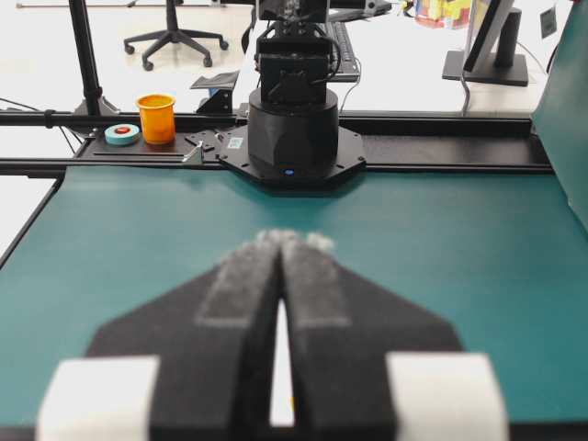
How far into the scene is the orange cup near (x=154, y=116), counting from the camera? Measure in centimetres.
~88.3 cm
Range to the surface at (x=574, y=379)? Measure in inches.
~20.1 in
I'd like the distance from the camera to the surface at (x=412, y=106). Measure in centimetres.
~103.2 cm
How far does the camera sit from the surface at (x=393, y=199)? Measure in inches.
~30.6 in
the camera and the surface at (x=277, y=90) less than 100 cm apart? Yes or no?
yes
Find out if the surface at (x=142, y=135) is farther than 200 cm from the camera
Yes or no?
no
